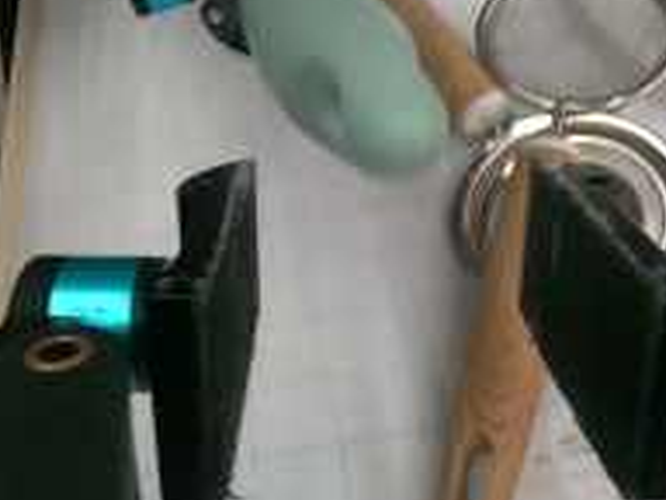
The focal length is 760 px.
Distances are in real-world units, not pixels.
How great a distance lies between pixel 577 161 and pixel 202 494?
17.8 centimetres

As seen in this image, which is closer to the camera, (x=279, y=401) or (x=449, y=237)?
(x=279, y=401)

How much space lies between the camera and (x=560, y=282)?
3.88 inches

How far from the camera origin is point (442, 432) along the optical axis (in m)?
0.215

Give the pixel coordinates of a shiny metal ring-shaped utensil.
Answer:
[601, 171]

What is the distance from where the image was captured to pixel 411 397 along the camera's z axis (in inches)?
8.69

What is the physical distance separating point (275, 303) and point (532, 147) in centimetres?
9.4

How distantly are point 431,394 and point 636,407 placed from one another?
142 millimetres

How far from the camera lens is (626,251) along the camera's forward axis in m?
0.082

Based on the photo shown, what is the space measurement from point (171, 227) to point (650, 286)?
200mm

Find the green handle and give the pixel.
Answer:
(345,67)

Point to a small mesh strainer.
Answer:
(584, 29)

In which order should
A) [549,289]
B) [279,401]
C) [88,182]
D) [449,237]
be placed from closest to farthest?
1. [549,289]
2. [279,401]
3. [449,237]
4. [88,182]

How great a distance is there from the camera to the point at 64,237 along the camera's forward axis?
0.844 ft

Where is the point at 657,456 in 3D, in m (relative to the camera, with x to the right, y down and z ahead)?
(0.034, 0.022, 0.081)

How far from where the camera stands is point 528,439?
0.212 meters

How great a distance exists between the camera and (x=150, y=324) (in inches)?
2.99

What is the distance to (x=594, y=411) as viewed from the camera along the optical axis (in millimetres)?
90

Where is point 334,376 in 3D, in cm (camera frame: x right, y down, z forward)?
(0.0, 3.7, 22.5)

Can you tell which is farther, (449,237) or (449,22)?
(449,22)
